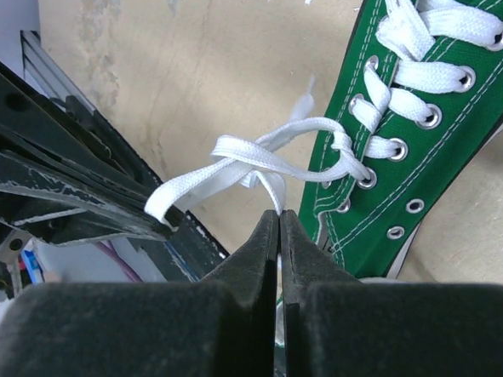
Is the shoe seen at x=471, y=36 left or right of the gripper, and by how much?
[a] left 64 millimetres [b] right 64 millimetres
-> b
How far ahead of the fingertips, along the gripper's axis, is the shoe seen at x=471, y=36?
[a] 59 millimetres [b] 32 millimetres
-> b
